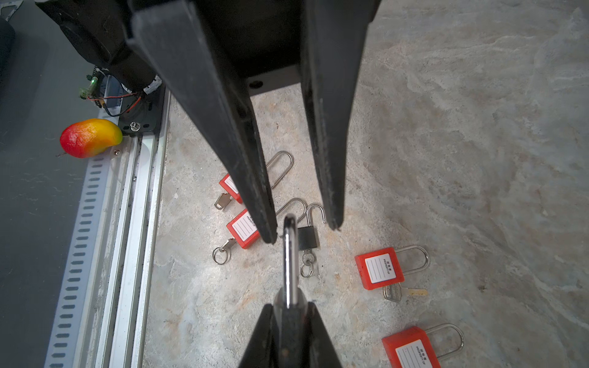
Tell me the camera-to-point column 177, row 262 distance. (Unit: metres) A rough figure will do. 0.30
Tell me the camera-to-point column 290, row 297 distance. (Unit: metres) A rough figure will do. 0.08
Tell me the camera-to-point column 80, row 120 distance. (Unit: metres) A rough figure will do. 0.37
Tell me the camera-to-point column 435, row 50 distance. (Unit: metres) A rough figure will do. 0.35
